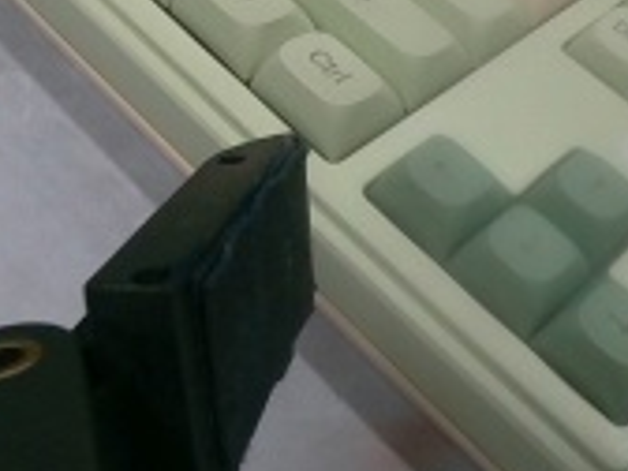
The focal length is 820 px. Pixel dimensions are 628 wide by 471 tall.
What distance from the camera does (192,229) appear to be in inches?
3.13

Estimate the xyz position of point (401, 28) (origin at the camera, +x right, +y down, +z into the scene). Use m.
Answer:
(0.017, -0.039, 0.152)

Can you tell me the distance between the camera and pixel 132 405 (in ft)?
0.247

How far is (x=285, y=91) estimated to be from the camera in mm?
148

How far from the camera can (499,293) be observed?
129 millimetres

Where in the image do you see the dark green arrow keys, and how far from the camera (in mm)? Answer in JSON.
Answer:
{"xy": [525, 252], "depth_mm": 128}

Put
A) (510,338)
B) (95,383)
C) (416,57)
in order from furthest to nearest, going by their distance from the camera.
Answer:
(416,57)
(510,338)
(95,383)

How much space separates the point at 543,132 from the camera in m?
0.150

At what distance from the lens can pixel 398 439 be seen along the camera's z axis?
0.141 meters

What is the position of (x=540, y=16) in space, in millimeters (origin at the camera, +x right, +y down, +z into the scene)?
(48, -47, 166)

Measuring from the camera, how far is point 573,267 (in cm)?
12.8

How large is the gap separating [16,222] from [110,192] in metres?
0.016

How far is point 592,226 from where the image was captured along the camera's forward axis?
0.133 meters

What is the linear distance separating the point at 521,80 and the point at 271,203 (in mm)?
86

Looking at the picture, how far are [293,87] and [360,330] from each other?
1.73 inches

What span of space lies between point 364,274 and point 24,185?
2.65 inches

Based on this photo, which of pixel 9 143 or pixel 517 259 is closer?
pixel 517 259

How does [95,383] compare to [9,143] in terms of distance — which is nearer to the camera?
[95,383]
